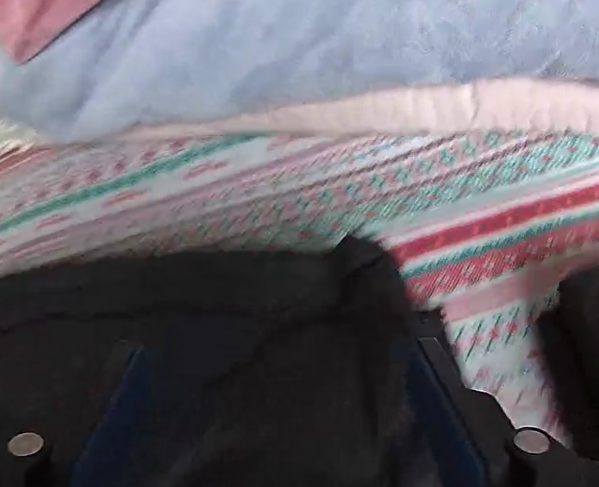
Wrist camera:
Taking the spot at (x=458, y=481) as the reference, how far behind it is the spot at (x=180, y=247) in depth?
0.243 metres
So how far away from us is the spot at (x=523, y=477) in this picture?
0.069 metres
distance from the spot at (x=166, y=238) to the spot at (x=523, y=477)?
0.296 metres
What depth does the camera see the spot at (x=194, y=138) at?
0.386 metres
